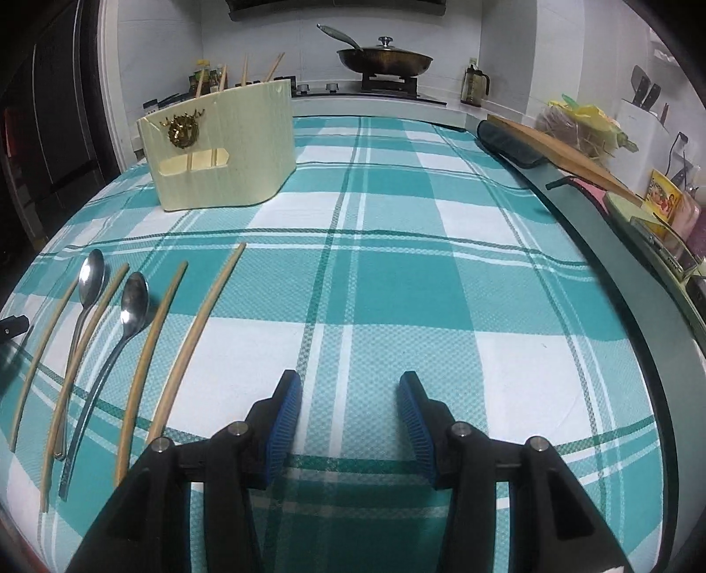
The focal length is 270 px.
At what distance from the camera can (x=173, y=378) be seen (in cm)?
12.7

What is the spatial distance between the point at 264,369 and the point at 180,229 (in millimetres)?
193

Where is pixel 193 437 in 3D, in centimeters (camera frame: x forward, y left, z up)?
(10.9, 7.8, -6.6)

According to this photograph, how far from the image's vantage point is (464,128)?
1.786 ft

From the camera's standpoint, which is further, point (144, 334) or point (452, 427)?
point (144, 334)

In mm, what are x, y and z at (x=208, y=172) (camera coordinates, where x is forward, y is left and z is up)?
(222, 141, 134)

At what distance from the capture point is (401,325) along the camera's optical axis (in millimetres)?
155

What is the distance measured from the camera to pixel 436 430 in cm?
8.0

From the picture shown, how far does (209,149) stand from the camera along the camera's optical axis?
204 mm

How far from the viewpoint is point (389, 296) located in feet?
0.561

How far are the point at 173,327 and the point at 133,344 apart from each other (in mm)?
36

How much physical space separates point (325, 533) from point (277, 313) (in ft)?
0.409

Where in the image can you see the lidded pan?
(384, 55)

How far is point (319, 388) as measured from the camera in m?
0.131

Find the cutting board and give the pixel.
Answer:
[565,150]

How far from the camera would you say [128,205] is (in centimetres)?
29.3

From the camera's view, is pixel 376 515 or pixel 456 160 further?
pixel 456 160

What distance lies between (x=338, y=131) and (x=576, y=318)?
518 mm

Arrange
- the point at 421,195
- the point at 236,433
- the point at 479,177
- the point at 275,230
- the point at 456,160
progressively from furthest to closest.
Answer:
1. the point at 456,160
2. the point at 479,177
3. the point at 421,195
4. the point at 275,230
5. the point at 236,433
